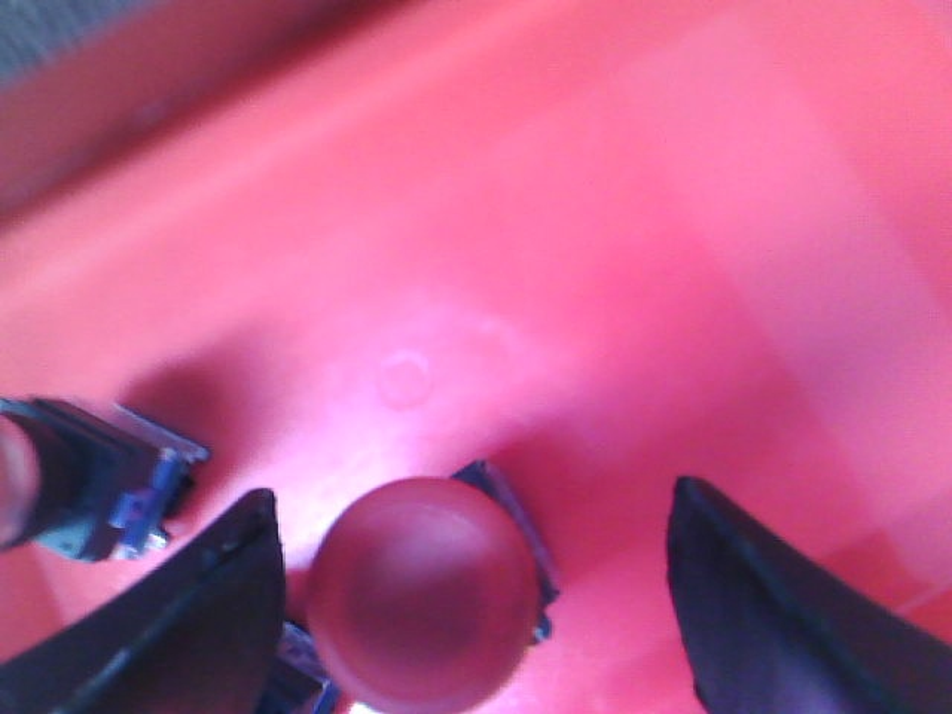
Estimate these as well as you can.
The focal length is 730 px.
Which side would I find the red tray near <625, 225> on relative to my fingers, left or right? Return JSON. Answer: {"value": "right"}
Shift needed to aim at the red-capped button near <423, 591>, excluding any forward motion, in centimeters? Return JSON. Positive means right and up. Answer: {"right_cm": -1.1, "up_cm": -0.7}
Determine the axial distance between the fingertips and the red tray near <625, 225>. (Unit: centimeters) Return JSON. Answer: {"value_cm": 9.9}
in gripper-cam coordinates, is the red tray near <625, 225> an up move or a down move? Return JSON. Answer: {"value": "up"}
